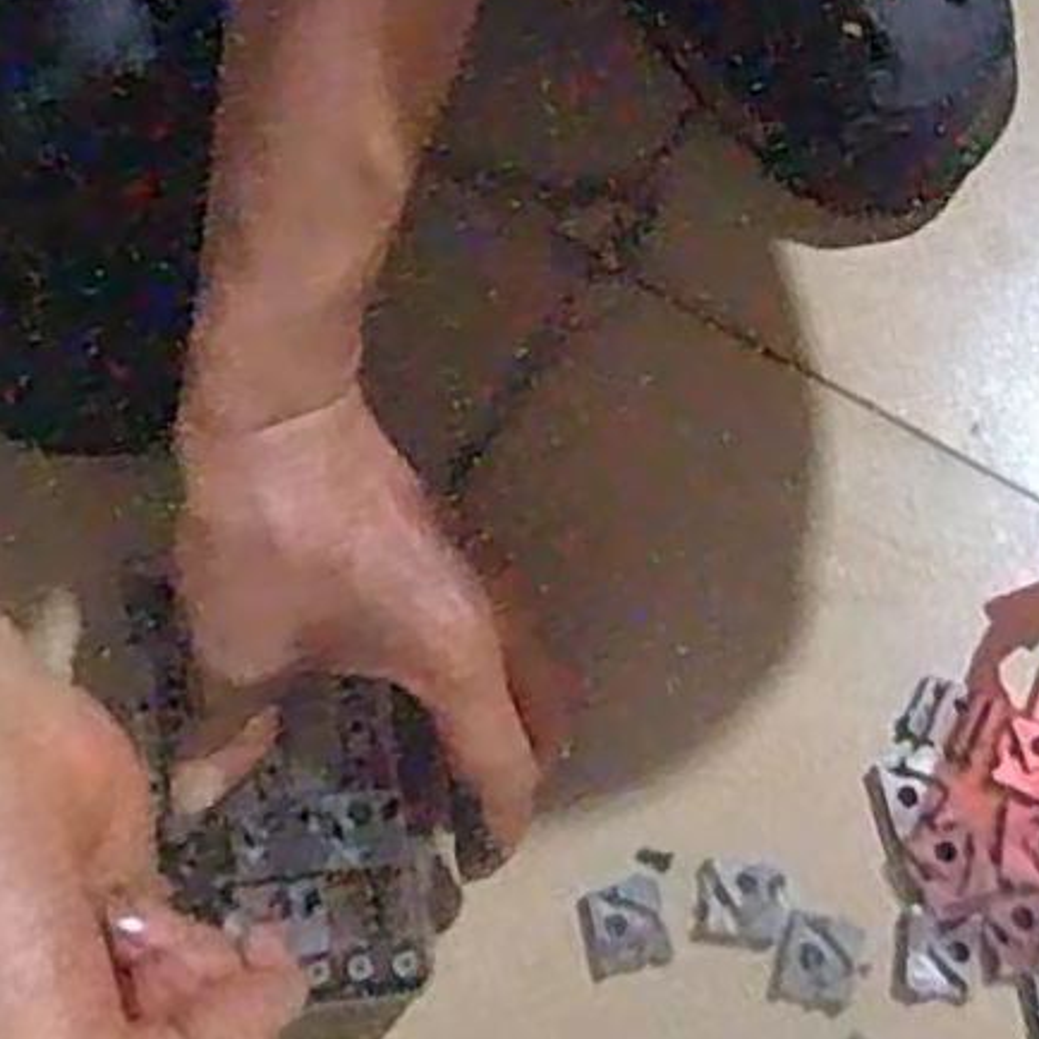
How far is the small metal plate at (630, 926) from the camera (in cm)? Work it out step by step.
Opposite edges: (614, 881), (635, 973)
True size: about 2.9 cm
Size in pixels = sqrt((635 - 614)^2 + (973 - 881)^2) = 94 px
Focal length: about 1450 px
Depth = focal length * true size / size in pixels = 1450 * 2.9 / 94 = 44.7 cm
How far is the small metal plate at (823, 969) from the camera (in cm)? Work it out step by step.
Opposite edges: (834, 916), (805, 1010)
True size: about 3.0 cm
Size in pixels = sqrt((834 - 805)^2 + (1010 - 916)^2) = 98 px
Depth = focal length * true size / size in pixels = 1450 * 3.0 / 98 = 44.4 cm
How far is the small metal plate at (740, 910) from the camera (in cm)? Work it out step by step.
Opposite edges: (693, 908), (790, 907)
True size: about 3.0 cm
Size in pixels = sqrt((790 - 693)^2 + (908 - 907)^2) = 97 px
Depth = focal length * true size / size in pixels = 1450 * 3.0 / 97 = 44.8 cm
